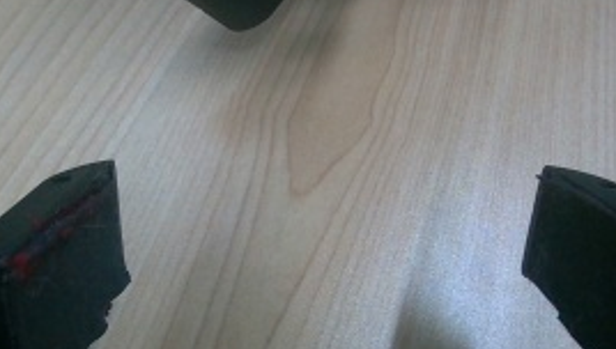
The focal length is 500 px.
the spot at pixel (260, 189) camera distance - 132 mm
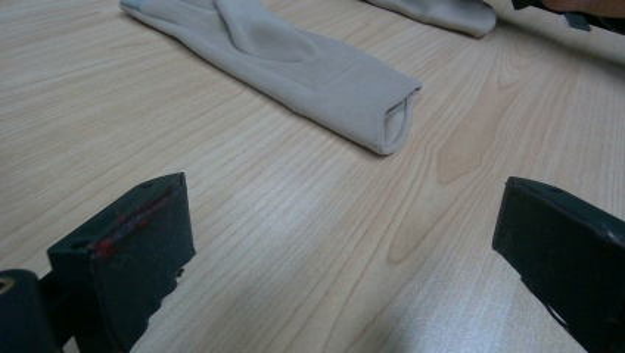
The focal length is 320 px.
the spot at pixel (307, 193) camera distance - 150 mm
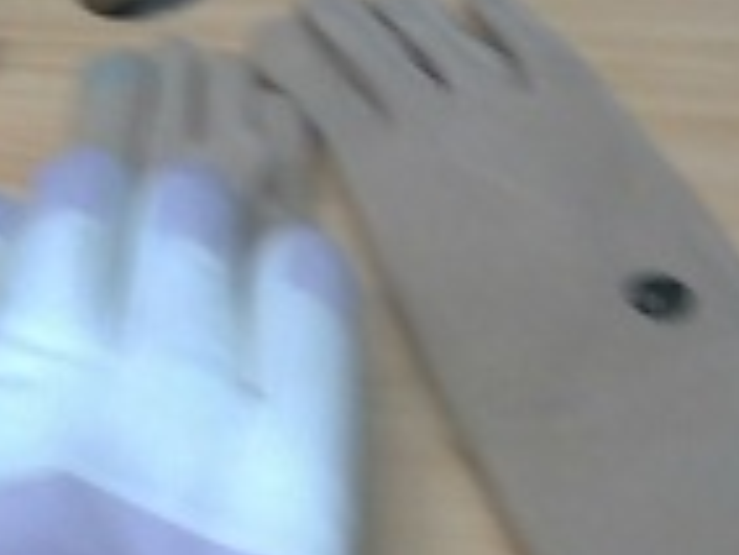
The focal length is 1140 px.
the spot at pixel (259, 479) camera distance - 214 mm
